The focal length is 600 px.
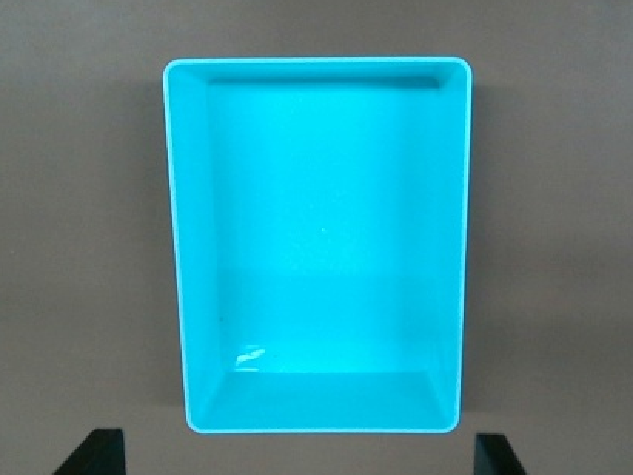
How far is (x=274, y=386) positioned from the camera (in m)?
0.58

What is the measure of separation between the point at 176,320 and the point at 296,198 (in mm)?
173

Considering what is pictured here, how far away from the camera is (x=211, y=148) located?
1.813 feet

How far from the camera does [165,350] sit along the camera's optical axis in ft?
1.99

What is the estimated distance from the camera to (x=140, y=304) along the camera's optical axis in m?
0.60

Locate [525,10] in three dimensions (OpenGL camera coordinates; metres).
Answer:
(0.186, 0.202, -0.516)

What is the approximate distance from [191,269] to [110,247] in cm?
12.5

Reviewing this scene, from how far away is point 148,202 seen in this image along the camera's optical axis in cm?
57.6

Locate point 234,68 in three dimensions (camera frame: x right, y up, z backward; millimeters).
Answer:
(-66, 138, -488)

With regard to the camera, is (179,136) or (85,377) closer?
(179,136)

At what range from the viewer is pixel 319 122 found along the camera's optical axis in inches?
21.43

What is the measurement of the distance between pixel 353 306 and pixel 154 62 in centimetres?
29.3

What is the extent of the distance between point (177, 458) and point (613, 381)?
45.4 cm

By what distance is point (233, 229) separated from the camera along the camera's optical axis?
0.57m

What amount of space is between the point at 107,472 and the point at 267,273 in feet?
1.43

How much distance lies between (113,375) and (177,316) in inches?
3.72

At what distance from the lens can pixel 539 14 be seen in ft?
1.69

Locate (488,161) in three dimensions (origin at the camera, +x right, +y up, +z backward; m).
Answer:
(0.160, 0.071, -0.546)

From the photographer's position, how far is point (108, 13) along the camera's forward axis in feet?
1.77
